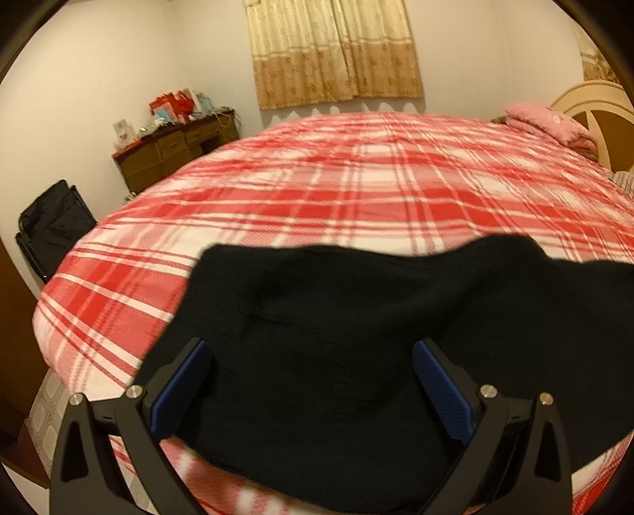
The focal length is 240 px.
Prompt: Need to know the nearer one: the brown dresser at (174, 151) or the surface at (393, 127).
Response: I'd say the surface at (393, 127).

Prompt: Need to know the nearer one: the surface at (384, 127) or the surface at (271, 308).
Response: I'd say the surface at (271, 308).

Prompt: Need to know the nearer one: the surface at (394, 227) or the surface at (124, 325).
Response: I'd say the surface at (124, 325).

Prompt: How far into the scene is the surface at (258, 406), counting from the camera?
Response: About 90 millimetres from the camera.

Prompt: How far would I have to move to get from the surface at (258, 406) to the brown dresser at (174, 151) in a straight line?
Response: ~1922 millimetres

Prompt: how far is the surface at (271, 308) from the surface at (394, 227) in real life
Response: Around 121 millimetres.

Prompt: Could you estimate how far the surface at (157, 363) is from the camera?
Response: 105 millimetres, roughly.

